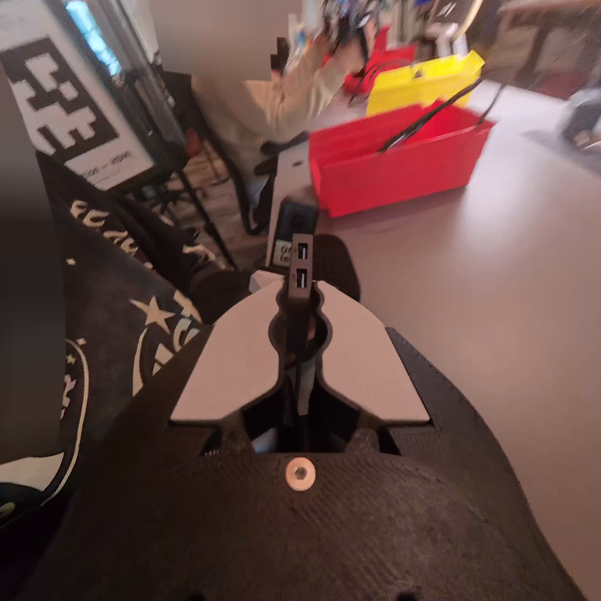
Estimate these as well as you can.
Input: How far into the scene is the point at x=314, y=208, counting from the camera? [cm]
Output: ~27 cm
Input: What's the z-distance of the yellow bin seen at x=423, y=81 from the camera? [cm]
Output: ~69 cm
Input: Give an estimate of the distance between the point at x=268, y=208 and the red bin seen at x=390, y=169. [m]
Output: ~0.80 m
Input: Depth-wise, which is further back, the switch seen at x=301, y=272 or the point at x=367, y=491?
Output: The switch seen at x=301, y=272
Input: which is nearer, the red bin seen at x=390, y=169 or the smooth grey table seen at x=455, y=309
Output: The smooth grey table
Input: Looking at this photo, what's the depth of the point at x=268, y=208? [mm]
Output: ~1143 mm
